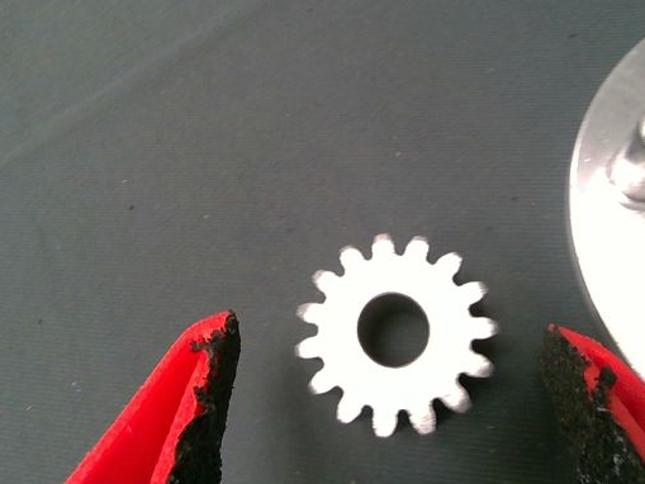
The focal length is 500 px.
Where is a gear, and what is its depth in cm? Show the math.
Location: (392, 390)
Endpoints: (393, 431), (399, 255)
Apparent size = √((399 - 393)² + (431 - 255)²) = 176 px
Physical size ≈ 3.5 cm
Depth = focal length × physical size / apparent size = 500 × 3.5 / 176 = 9.9 cm
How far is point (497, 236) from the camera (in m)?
0.13
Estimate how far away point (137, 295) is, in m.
0.14
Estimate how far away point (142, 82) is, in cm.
16.6
